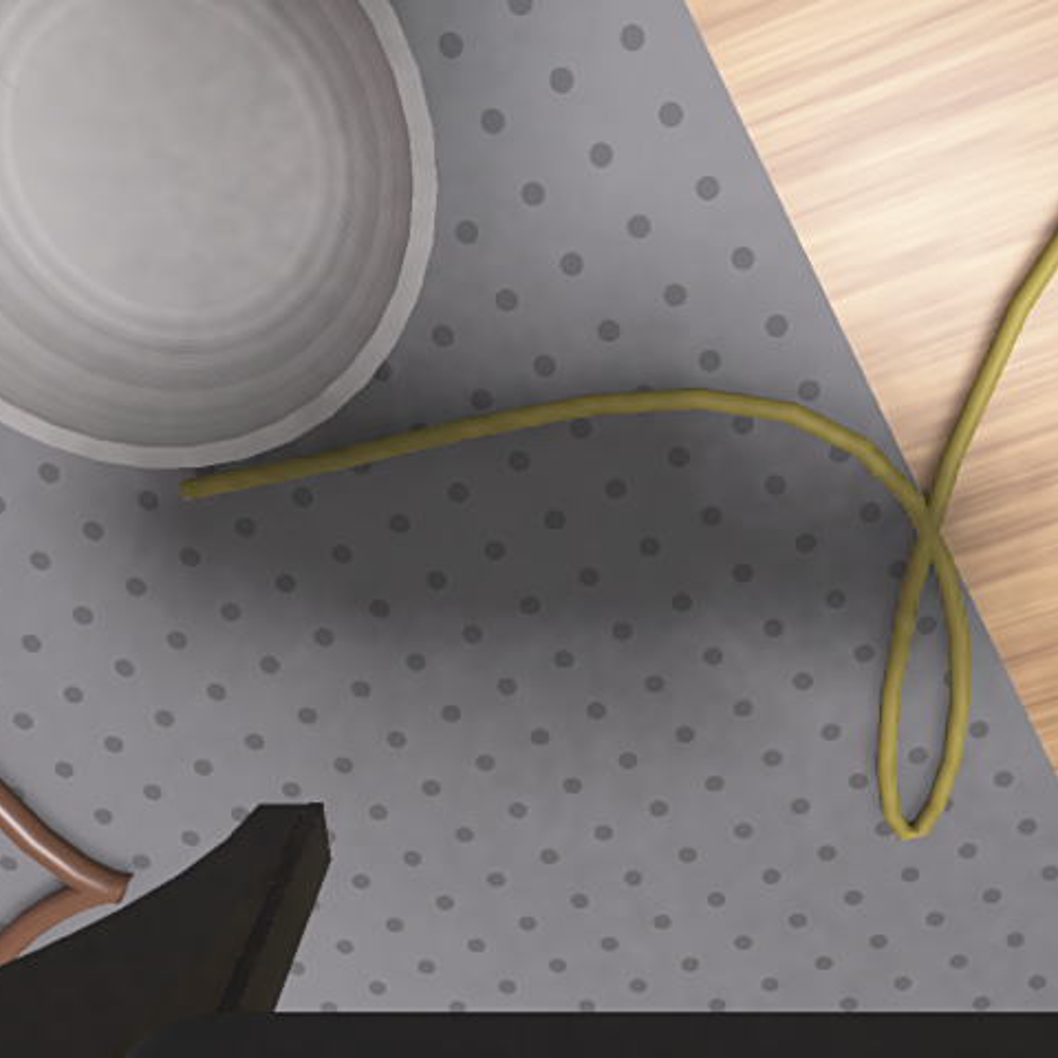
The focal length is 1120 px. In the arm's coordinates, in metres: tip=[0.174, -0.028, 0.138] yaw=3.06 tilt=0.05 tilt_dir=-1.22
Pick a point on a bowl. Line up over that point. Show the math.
Bowl: at (173, 217)
Going straight down, the gripper lands at: (716, 550)
Offset right in the picture ≈ -0.076 m
Offset up in the picture ≈ 0.052 m
Picture right, in the arm's axes = (cos(yaw), sin(yaw)) = (cos(3.06), sin(3.06)) = (-0.997, 0.082)
Picture up, in the arm's axes = (-sin(yaw), cos(yaw)) = (-0.082, -0.997)
Move = offset right × picture right + offset up × picture up = -0.076 × (-0.997, 0.082) + 0.052 × (-0.082, -0.997) = (0.072, -0.058) m
Target = tip + move = (0.174, -0.028) + (0.072, -0.058) = (0.246, -0.086) m
Length of the move = √(0.072² + (-0.058)²) = 0.092 m
Lined up before the move (within 0.02 m)? 0.092 ≥ 0.02, so no
